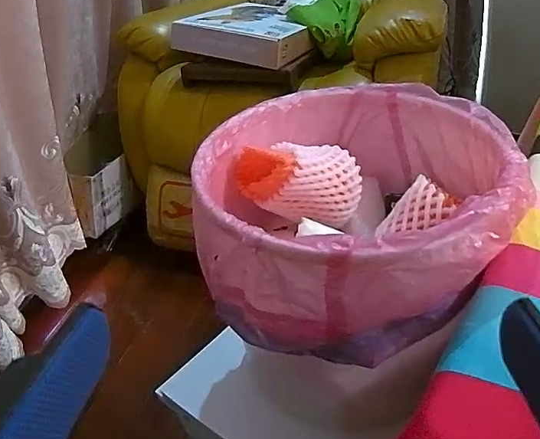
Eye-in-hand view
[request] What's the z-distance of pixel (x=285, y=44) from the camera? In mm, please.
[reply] 1035 millimeters.
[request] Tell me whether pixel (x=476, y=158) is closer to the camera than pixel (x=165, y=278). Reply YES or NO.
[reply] YES.
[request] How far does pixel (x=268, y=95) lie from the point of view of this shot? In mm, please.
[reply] 1069 millimeters.
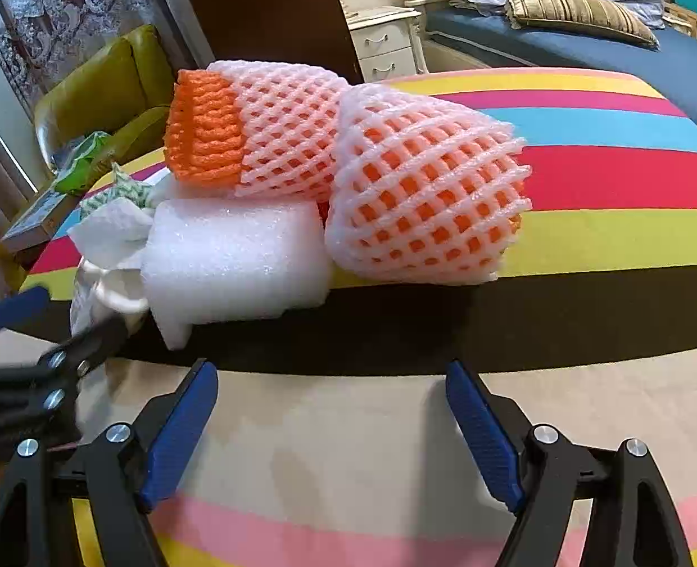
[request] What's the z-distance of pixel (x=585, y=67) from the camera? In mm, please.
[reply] 612 millimeters.
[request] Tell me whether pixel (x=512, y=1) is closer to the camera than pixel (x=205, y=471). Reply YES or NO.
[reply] NO.
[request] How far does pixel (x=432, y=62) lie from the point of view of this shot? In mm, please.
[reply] 1426 millimeters.
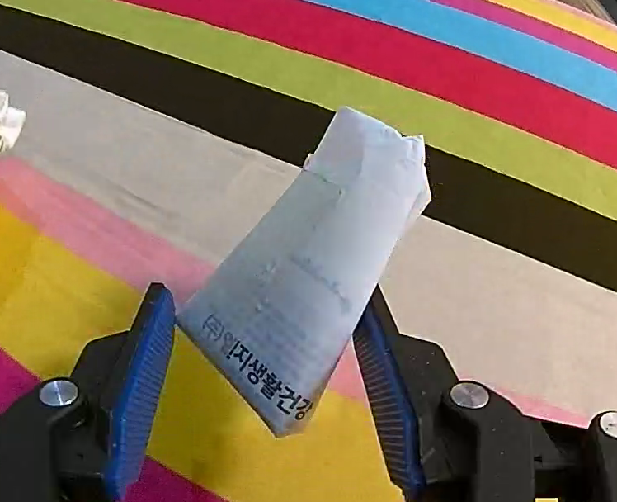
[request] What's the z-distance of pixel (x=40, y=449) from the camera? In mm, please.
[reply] 63 millimeters.
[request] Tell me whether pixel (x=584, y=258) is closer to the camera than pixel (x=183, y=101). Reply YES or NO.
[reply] YES.
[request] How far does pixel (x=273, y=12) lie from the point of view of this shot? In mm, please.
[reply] 302 millimeters.
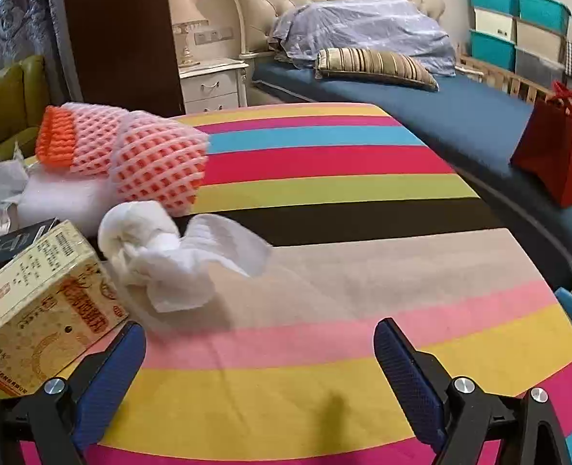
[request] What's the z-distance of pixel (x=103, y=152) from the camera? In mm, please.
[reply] 215 millimeters.
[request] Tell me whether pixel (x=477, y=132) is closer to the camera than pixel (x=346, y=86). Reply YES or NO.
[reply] YES.
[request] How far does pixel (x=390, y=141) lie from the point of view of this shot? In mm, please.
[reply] 329 millimeters.
